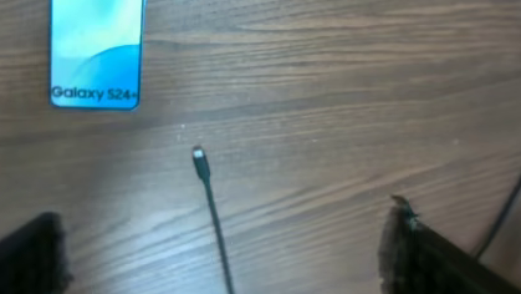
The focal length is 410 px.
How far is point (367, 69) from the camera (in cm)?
38.7
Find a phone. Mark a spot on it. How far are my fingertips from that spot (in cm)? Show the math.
Where the fingertips would meet: pixel (206, 234), depth ≈ 9.5 cm
Phone: pixel (98, 8), depth ≈ 32.7 cm
Ahead = object depth - fingertip depth = 32.7 - 9.5 = 23.2 cm
Right of the fingertips ≈ -9.0 cm
Down from the fingertips ≈ -10.0 cm
Straight-line distance = √(ahead² + right² + down²) = √(23.2² + (-9.0)² + (-10.0)²) = 26.8 cm
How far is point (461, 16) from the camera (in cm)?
39.4
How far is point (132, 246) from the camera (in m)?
0.381
